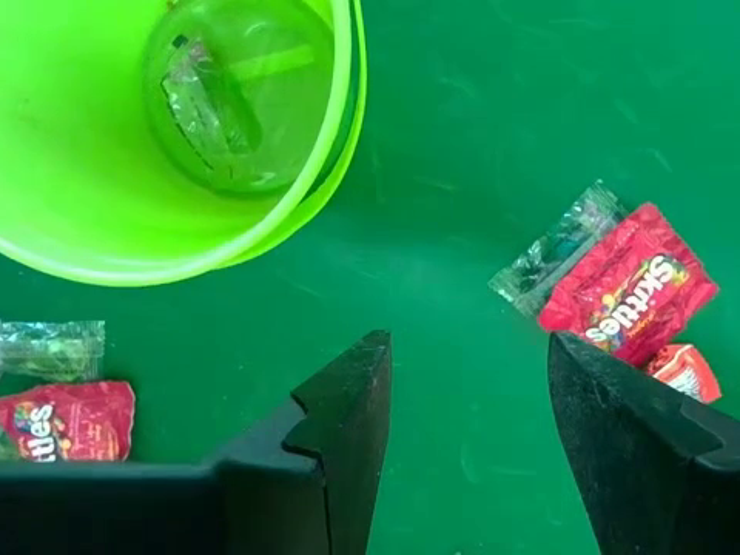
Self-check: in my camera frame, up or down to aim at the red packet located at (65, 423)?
down
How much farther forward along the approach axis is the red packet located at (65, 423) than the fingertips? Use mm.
135 millimetres
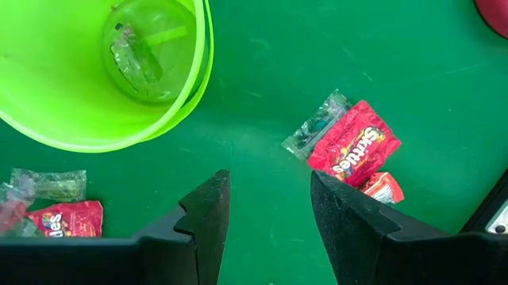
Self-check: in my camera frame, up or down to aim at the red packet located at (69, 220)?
down
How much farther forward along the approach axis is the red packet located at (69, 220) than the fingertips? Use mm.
136 millimetres
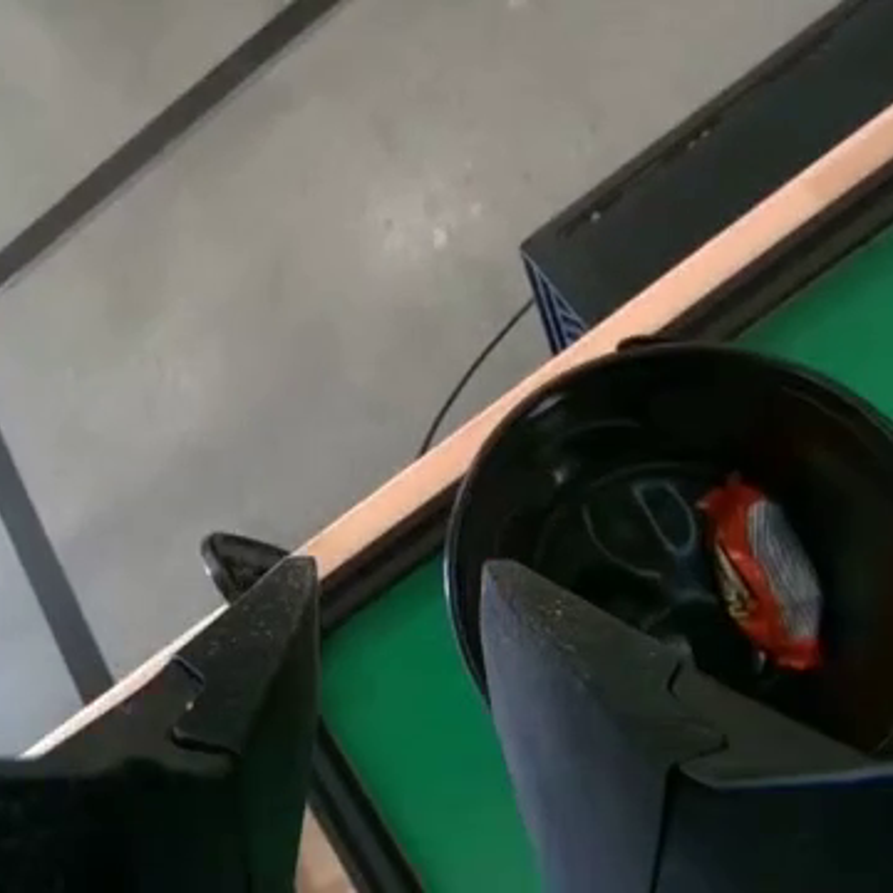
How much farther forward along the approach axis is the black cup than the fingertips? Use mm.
192 millimetres
